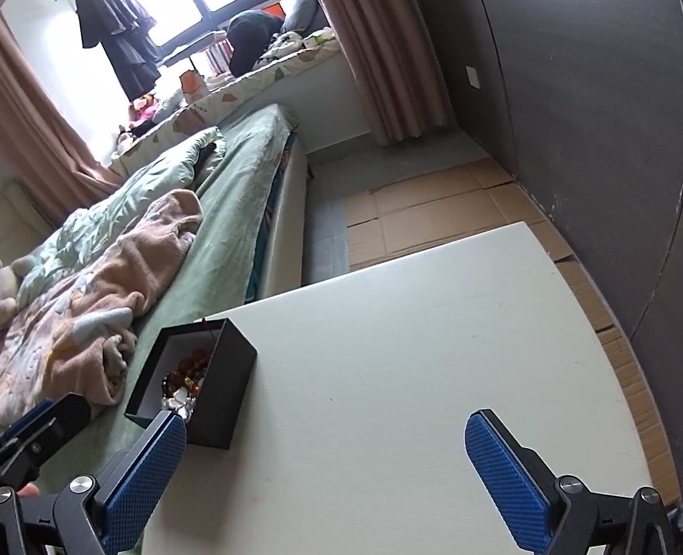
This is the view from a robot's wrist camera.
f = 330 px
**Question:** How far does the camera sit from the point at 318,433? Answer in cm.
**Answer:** 25 centimetres

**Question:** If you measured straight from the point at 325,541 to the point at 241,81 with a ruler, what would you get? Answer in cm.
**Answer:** 181 centimetres

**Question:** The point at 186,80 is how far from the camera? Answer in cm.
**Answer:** 147 centimetres

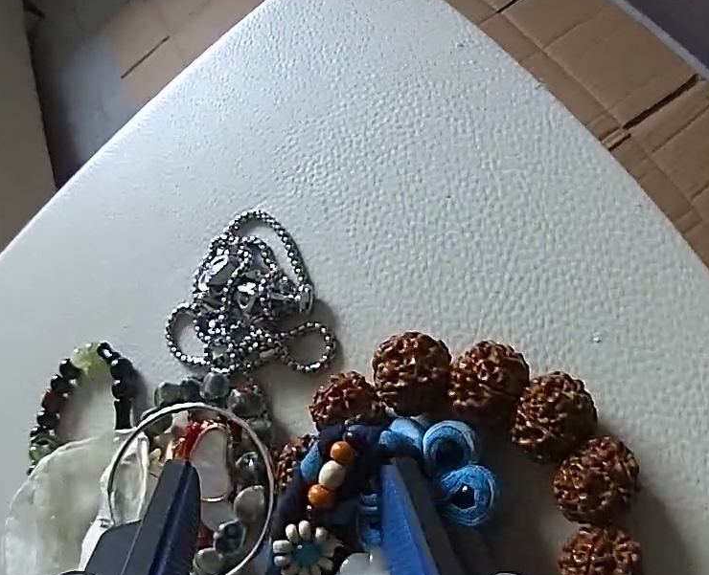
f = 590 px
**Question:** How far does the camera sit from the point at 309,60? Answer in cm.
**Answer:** 19 centimetres

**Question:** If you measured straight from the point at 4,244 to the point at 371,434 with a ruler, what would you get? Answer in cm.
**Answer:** 65 centimetres

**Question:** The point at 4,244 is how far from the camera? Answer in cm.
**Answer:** 62 centimetres

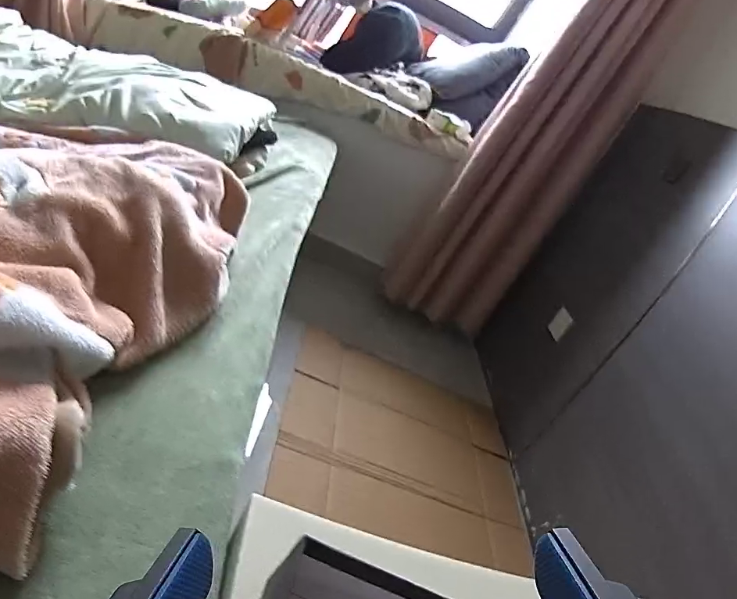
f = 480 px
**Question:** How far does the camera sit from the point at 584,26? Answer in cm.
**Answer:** 126 centimetres

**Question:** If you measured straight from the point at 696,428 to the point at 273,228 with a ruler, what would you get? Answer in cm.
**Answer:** 87 centimetres

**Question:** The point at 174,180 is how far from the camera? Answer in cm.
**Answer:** 50 centimetres

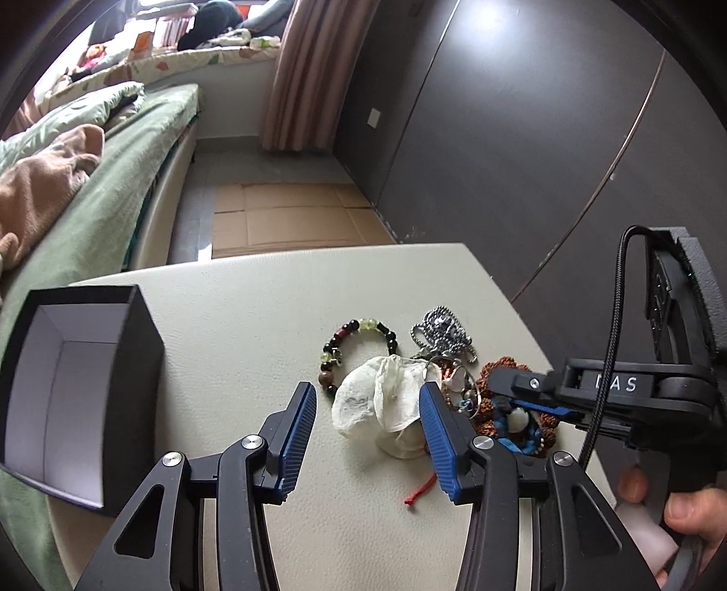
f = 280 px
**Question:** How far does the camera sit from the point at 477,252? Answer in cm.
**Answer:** 72 centimetres

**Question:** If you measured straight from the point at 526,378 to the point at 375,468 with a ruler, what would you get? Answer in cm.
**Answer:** 10 centimetres

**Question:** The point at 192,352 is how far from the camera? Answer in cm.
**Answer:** 16 centimetres

